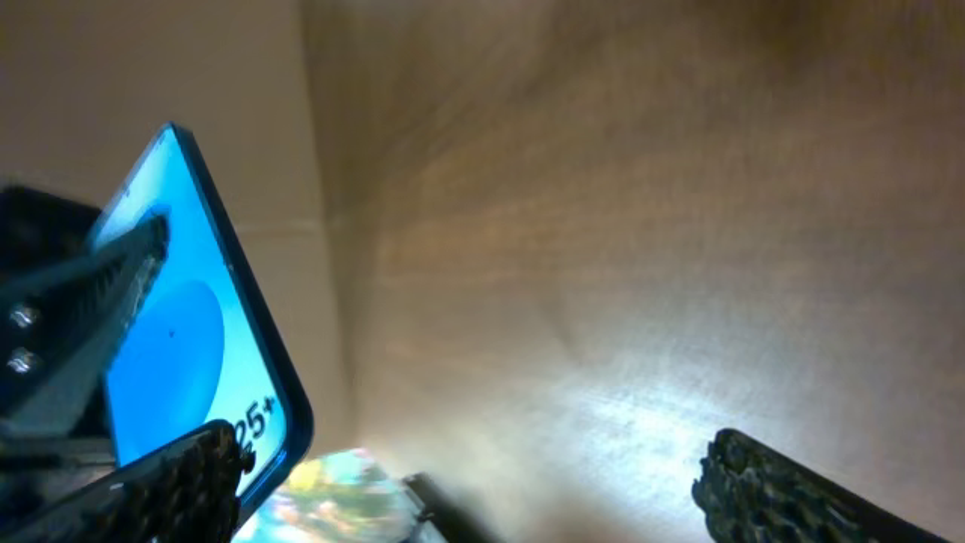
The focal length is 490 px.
lateral gap to the phone	left: 81 millimetres
tool tip to the phone along axis	45 millimetres
